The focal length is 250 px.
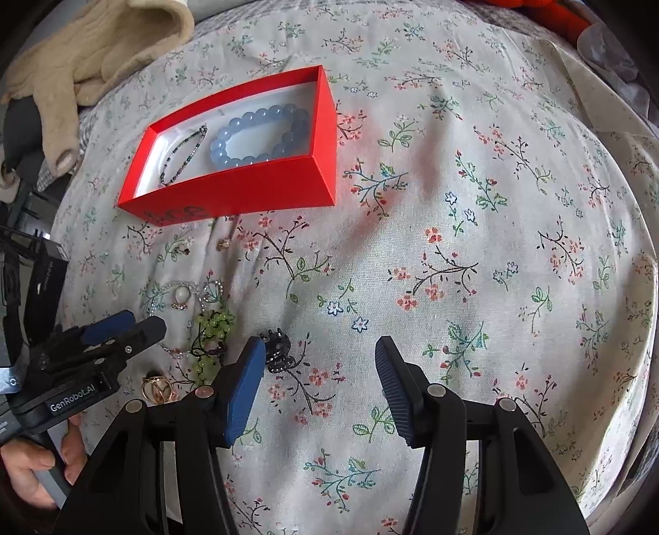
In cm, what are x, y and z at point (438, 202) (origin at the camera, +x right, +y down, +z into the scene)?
(7.6, -5.0, 14.9)

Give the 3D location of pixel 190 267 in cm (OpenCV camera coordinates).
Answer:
(-11.0, -0.9, 19.1)

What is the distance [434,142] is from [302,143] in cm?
10.4

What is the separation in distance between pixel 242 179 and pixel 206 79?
33.7cm

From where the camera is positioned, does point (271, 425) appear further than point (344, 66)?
No

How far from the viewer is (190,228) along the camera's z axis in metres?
0.20

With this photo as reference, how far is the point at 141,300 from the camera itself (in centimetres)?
19.4

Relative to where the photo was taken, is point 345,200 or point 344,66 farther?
point 344,66

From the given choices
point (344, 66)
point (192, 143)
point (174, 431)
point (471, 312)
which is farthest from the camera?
point (344, 66)

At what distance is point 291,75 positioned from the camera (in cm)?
14.1

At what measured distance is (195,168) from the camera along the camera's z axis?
168 millimetres

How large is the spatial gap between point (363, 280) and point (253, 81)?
0.17m

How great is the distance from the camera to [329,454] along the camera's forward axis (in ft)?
0.42

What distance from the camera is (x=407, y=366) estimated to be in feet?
0.30

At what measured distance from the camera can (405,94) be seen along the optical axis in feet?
0.59

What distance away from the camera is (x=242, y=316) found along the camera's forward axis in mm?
163

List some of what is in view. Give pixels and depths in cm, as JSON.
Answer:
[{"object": "black ornament", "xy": [278, 348], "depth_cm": 14.4}, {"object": "box", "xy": [246, 193], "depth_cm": 15.5}]

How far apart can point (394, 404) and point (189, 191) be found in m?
0.17
